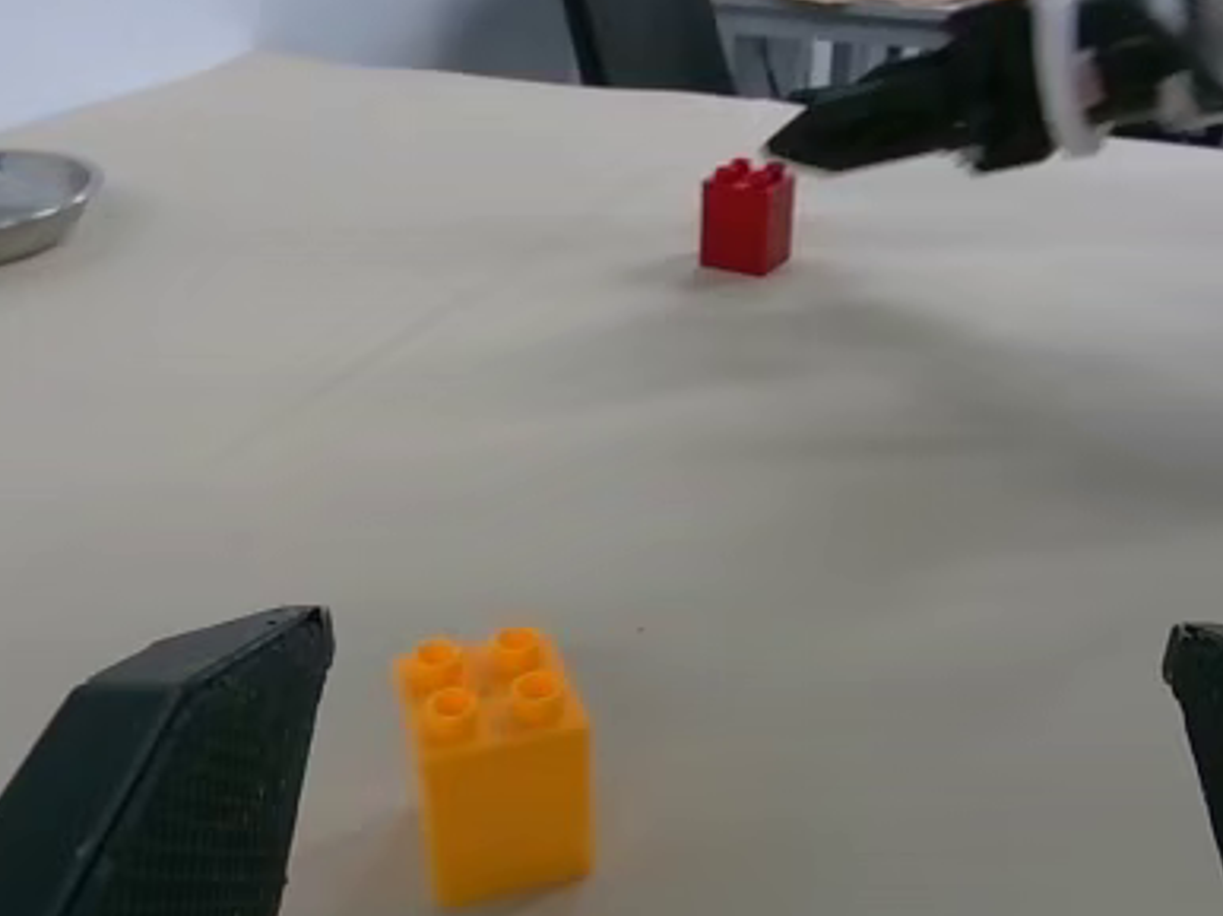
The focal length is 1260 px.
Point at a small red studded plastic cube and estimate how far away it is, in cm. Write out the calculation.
Location: (746, 198)
Endpoints: (743, 274), (752, 163)
Apparent span = √((752 - 743)² + (274 - 163)²) = 111 px
Real span ≈ 4.5 cm
Distance from the camera = focal length · real span / apparent span = 1260 · 4.5 / 111 = 51.1 cm
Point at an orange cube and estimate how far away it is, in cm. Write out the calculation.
Location: (492, 711)
Endpoints: (482, 646), (524, 889)
Apparent span = √((524 - 482)² + (889 - 646)²) = 247 px
Real span ≈ 4.7 cm
Distance from the camera = focal length · real span / apparent span = 1260 · 4.7 / 247 = 24.0 cm
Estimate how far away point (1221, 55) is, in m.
0.402
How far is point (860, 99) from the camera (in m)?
0.478
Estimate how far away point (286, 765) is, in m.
0.093
